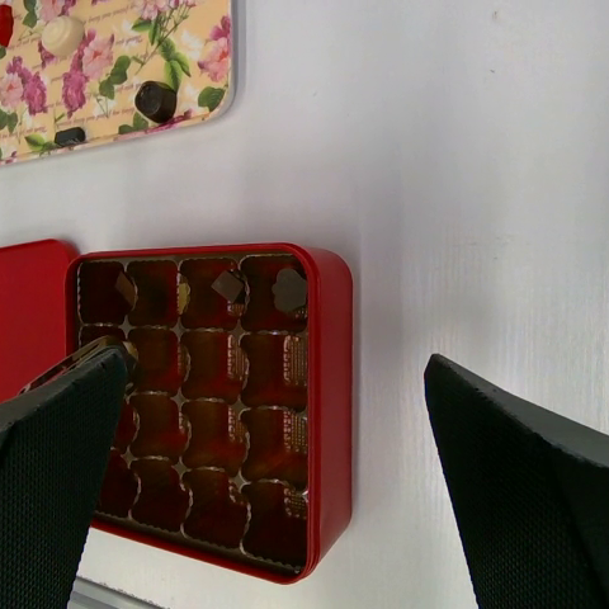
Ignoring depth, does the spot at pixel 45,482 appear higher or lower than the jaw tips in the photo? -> The spot at pixel 45,482 is lower in the photo.
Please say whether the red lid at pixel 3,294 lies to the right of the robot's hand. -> no
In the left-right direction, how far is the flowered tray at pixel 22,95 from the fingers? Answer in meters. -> To line the gripper up with the flowered tray at pixel 22,95, it needs to move 0.224 m to the left.
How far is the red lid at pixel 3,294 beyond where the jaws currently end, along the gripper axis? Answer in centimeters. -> The gripper's remaining advance to be level with the red lid at pixel 3,294 is 21.3 cm.
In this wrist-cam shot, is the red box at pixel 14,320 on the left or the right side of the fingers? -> Compared with the jaws, the red box at pixel 14,320 is off to the left.
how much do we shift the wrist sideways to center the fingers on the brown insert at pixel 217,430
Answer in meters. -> To be in line with the brown insert at pixel 217,430, the fingertips should slide 0.039 m to the left.
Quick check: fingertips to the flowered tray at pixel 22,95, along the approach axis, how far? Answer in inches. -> Projected onto the approach axis, the distance from the fingertips to the flowered tray at pixel 22,95 comes to 12.9 in.
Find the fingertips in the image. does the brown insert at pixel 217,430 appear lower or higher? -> The brown insert at pixel 217,430 is lower in the image.
